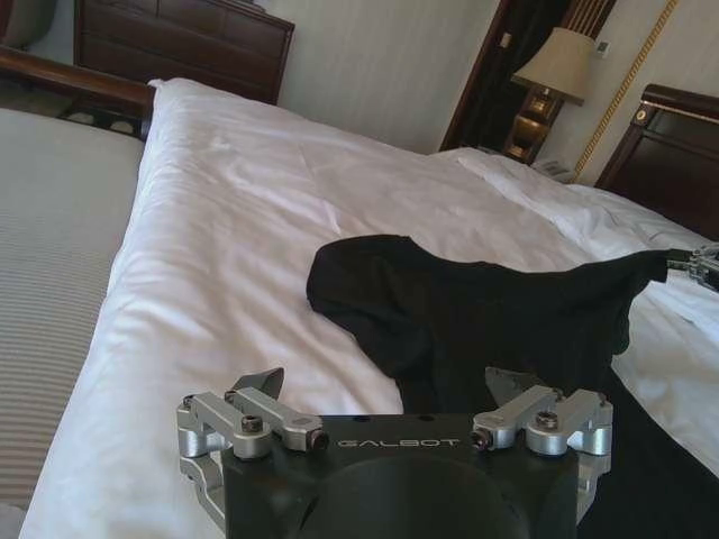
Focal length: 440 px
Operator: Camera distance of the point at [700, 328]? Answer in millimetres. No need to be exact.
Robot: 949 mm
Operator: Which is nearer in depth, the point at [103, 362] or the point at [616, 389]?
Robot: The point at [103, 362]
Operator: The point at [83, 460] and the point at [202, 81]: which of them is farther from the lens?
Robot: The point at [202, 81]
